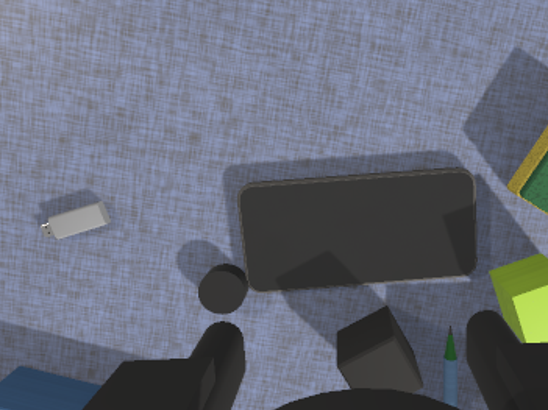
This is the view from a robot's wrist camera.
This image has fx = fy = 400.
**Question:** What is the depth value of the cube at (377,354)? A rough figure will do.
**Answer:** ~23 cm

**Question:** Camera distance of the pen at (450,371)? A rough figure will do.
**Answer:** ~25 cm

**Question:** Quick check: how far is the cube at (377,354) from the phone at (358,229)? A rough figure will do.
**Answer:** ~7 cm

**Question:** how far away is the plug at (77,220) from the camera in this shot
A rough figure will do.
**Answer:** ~27 cm

**Question:** How far from the camera would you say the surface at (66,109) is? A rough figure will do.
**Answer:** ~26 cm

**Question:** I want to know how far the cap at (224,289) is from the camera. A rough figure will do.
**Answer:** ~26 cm

**Question:** The phone at (358,229) closer than 20 cm to the lens? Answer yes or no.
**Answer:** no

**Question:** What's the depth of the block at (539,300) in this frame? A rough figure will do.
**Answer:** ~20 cm

